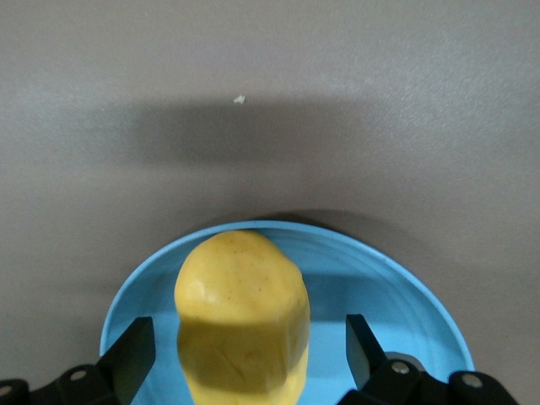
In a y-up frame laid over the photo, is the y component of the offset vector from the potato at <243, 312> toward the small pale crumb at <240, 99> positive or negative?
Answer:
Positive
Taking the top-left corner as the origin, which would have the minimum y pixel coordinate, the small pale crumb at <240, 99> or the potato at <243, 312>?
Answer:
The small pale crumb
